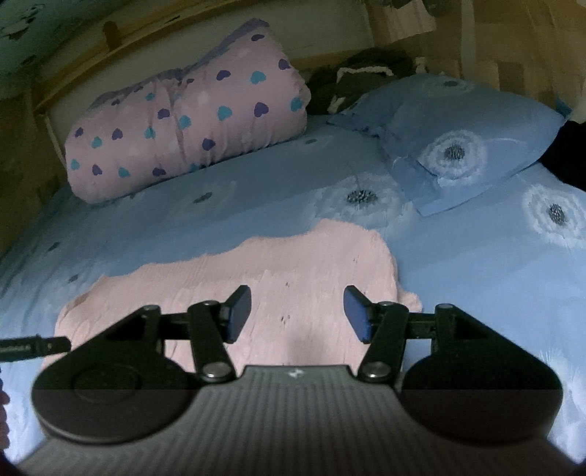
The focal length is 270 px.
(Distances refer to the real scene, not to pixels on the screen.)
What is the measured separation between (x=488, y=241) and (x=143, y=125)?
870mm

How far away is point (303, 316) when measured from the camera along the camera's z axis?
0.236 m

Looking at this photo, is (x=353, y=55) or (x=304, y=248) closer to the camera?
(x=304, y=248)

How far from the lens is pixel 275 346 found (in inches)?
8.42

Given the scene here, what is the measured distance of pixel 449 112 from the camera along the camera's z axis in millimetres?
469

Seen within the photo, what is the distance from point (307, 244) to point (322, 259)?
0.037 m

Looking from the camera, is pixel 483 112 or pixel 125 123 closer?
pixel 483 112

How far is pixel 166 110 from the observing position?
69.4cm

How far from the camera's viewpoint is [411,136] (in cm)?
49.2

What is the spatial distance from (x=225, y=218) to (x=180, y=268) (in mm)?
149

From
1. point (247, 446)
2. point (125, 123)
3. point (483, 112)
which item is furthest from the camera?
point (125, 123)

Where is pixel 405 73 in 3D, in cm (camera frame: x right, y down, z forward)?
(43.9, -62.3, 92.3)

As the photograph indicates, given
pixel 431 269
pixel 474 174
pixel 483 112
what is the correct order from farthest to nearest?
pixel 483 112 → pixel 474 174 → pixel 431 269

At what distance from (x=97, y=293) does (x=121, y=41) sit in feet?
4.216

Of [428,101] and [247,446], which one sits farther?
[428,101]

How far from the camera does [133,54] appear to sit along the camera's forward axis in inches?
38.05

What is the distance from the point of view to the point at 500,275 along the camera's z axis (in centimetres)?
21.7

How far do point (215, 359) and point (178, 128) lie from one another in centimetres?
78.4

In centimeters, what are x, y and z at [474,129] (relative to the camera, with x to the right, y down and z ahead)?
(31.0, -17.0, 38.1)

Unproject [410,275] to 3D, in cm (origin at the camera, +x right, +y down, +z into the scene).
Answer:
(11.6, 5.1, 26.2)

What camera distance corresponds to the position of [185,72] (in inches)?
31.22

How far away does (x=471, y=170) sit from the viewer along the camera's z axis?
345 millimetres

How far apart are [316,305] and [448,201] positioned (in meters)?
0.239
